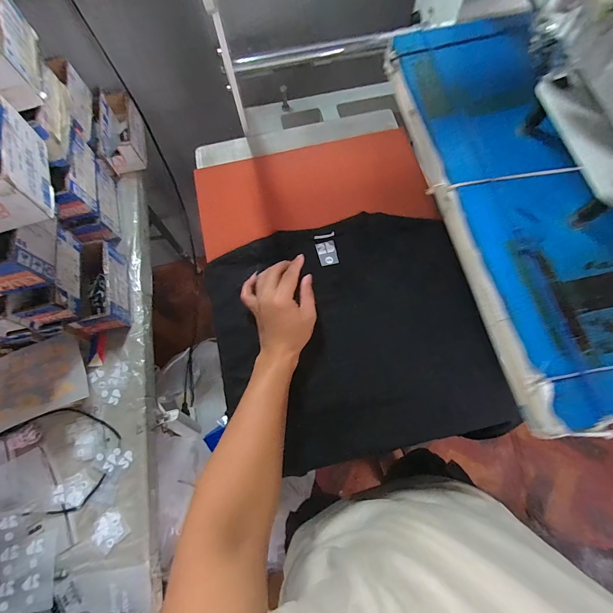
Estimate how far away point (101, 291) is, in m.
0.596
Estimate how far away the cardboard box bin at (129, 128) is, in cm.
74.8
